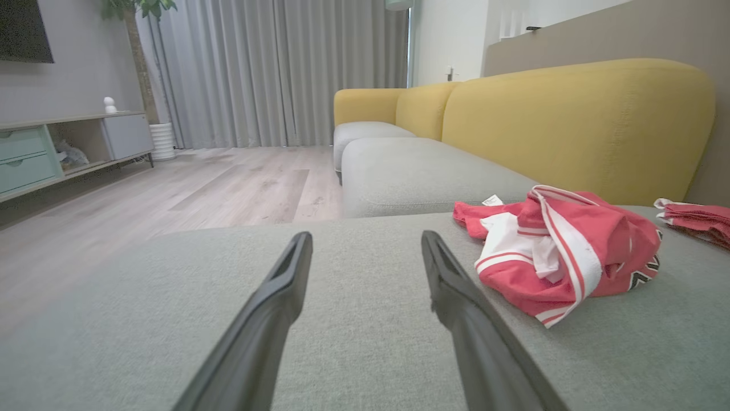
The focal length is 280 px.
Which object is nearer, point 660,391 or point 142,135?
point 660,391

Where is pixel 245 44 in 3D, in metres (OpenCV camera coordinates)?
(-1.383, -2.006, 3.160)

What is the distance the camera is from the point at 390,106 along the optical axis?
2.745 metres

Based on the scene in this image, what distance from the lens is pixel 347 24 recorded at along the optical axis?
321.5 centimetres

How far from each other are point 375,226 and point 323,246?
99 millimetres

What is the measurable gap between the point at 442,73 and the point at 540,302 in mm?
2572

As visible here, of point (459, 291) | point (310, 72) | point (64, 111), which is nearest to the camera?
point (459, 291)

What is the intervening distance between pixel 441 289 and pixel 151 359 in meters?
0.259

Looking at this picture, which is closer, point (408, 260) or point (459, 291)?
point (459, 291)

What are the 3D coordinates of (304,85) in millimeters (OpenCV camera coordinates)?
(-740, -1616, 3394)

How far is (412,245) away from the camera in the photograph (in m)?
0.379

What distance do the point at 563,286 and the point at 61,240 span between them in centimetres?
184.6

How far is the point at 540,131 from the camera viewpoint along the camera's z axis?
0.867 meters

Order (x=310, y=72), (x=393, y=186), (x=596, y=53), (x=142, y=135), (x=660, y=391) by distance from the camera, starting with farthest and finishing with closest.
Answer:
(x=310, y=72)
(x=142, y=135)
(x=596, y=53)
(x=393, y=186)
(x=660, y=391)

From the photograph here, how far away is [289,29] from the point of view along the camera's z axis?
3.163 m

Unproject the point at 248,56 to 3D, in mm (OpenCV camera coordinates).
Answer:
(-1360, -1890, 3208)

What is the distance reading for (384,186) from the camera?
2.462ft

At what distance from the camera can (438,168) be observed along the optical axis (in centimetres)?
85.2

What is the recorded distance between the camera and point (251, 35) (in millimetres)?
3133

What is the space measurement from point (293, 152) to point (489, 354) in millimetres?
3259

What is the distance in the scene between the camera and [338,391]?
0.198 metres

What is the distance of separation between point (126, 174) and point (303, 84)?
2.094m

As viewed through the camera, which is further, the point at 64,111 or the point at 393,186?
the point at 64,111
